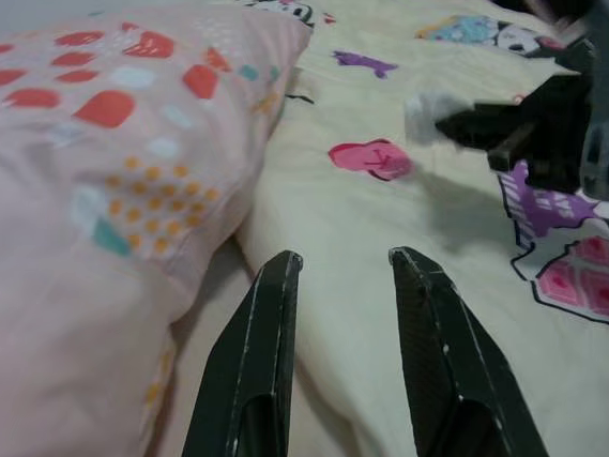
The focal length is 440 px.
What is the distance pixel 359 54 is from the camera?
655mm

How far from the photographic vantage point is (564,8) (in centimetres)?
19.3

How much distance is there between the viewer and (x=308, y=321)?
249 mm

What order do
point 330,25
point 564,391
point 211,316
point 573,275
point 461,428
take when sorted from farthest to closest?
point 330,25 → point 211,316 → point 573,275 → point 564,391 → point 461,428

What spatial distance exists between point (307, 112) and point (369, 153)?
0.11 meters

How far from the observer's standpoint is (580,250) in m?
0.28

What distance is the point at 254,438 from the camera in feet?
0.22

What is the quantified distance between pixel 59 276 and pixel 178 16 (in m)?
0.29

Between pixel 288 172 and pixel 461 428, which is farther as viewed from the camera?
pixel 288 172

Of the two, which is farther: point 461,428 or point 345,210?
point 345,210

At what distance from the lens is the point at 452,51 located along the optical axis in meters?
0.64

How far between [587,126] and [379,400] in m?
0.18

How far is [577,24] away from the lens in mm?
195

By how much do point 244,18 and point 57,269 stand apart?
0.32m

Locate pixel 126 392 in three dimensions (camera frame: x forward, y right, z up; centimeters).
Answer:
(18.9, -7.6, -7.0)

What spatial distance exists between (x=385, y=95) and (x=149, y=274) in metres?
0.38

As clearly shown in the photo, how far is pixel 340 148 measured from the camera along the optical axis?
15.57 inches

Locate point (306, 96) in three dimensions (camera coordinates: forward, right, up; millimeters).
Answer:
(499, 2, 151)

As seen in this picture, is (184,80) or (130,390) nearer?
(130,390)

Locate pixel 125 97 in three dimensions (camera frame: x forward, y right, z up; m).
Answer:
(0.258, -0.105, 0.077)

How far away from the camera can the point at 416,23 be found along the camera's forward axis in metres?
0.75

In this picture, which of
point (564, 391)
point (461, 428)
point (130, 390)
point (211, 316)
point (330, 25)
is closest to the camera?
point (461, 428)

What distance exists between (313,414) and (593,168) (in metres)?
0.20
